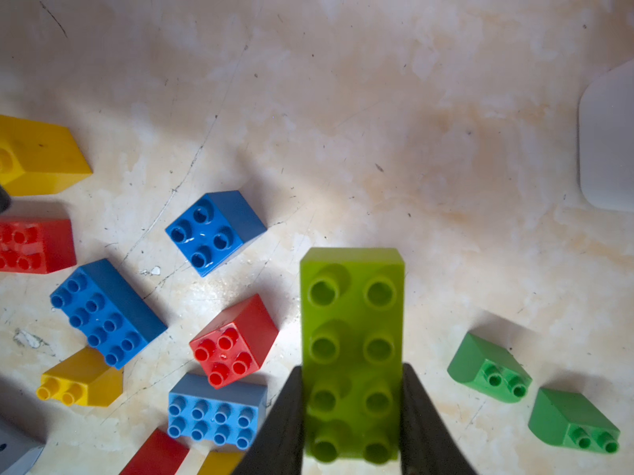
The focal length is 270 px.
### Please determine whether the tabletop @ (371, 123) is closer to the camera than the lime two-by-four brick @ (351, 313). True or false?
false

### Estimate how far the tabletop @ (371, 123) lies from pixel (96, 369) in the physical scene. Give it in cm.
Just about 24.6cm.

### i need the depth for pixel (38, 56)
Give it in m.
Somewhere near 0.185m.

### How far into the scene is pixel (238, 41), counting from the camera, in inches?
Pixel (238, 41) sits about 6.5in away.

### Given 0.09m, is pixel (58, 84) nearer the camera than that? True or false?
false

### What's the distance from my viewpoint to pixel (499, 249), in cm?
16.5cm or so.

